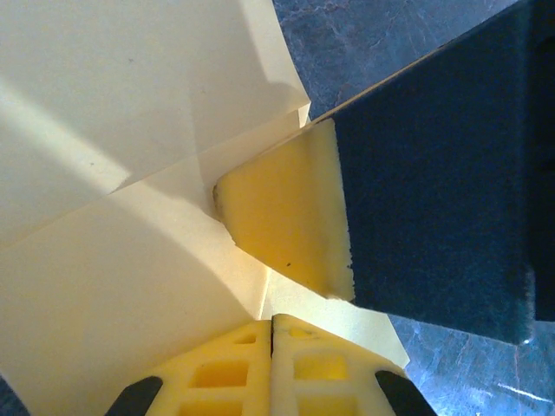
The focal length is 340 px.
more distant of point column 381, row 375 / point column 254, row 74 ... point column 254, row 74
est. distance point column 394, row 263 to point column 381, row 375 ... 0.020 meters
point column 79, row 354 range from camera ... 0.070 meters
